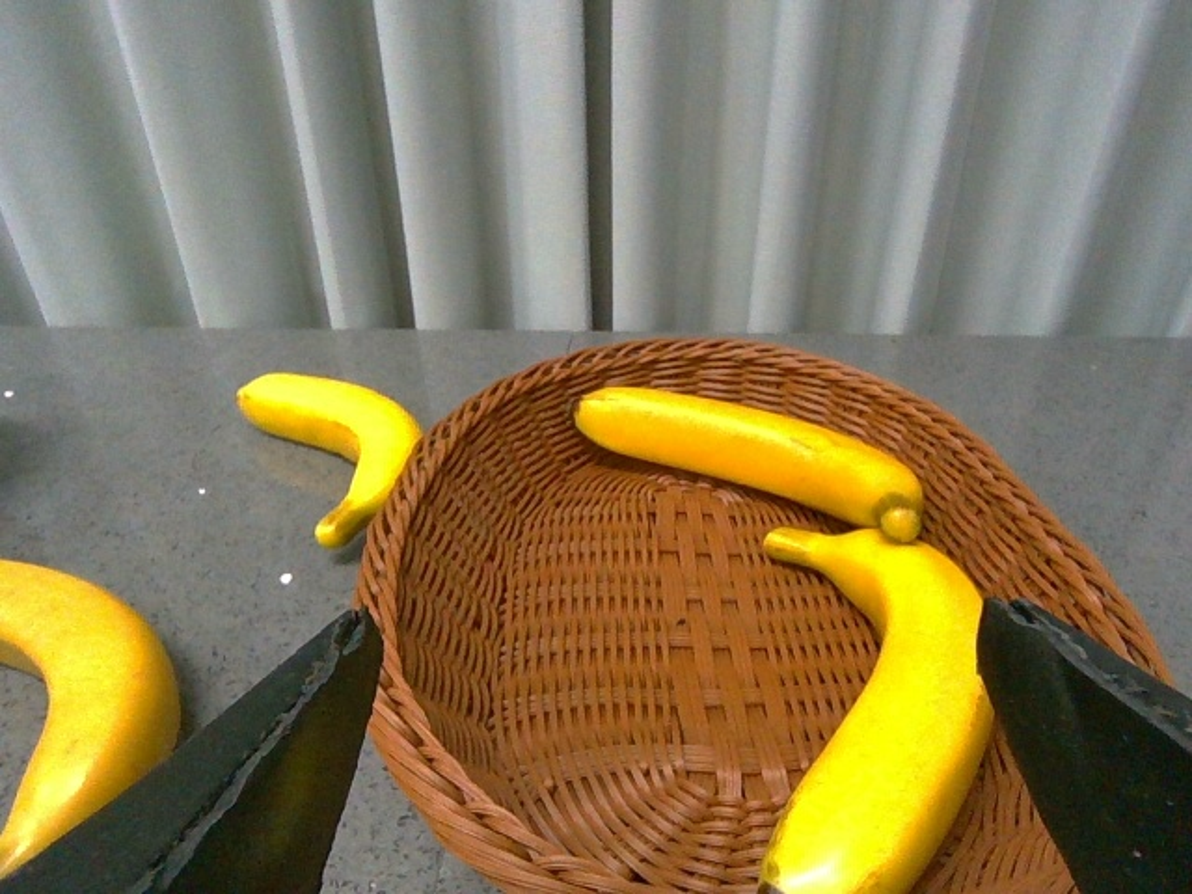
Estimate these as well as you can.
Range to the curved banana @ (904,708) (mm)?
The curved banana @ (904,708) sits about 228 millimetres away.
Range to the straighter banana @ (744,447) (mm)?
The straighter banana @ (744,447) sits about 377 millimetres away.
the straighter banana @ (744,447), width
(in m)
My estimate is 0.040 metres.
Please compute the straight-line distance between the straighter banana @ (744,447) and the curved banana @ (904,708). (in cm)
Looks like 17.1 centimetres.
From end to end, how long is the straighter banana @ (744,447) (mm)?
It's about 178 millimetres long.
